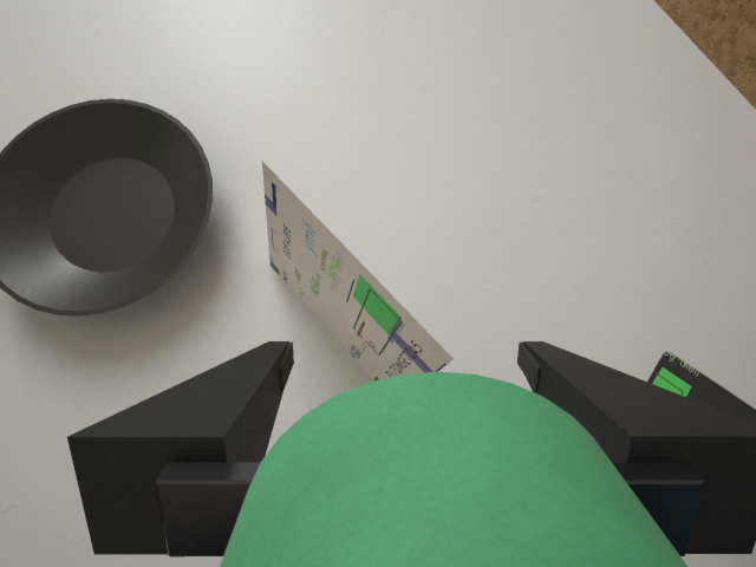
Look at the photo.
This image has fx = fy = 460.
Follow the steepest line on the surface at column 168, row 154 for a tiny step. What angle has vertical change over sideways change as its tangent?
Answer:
about 35 degrees
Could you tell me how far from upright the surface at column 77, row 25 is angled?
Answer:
about 90 degrees
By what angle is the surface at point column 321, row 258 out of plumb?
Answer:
about 13 degrees
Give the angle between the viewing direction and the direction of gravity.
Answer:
about 15 degrees
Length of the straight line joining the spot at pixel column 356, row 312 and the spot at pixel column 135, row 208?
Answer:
about 17.6 centimetres
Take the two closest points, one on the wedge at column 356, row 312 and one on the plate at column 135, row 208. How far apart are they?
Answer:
about 4.0 centimetres
